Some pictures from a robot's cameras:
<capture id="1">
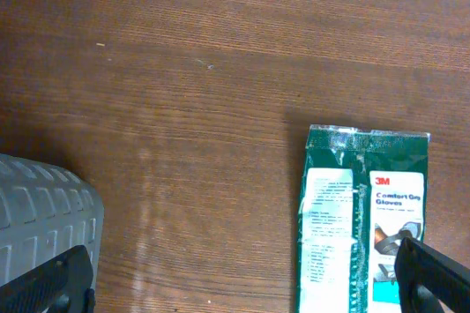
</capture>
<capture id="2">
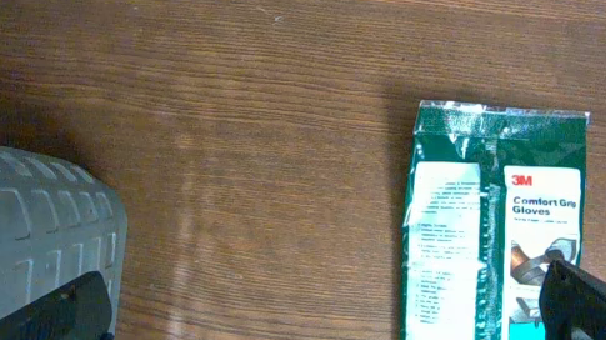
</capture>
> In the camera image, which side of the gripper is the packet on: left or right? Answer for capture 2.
right
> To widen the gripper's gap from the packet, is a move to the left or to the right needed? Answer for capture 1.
left
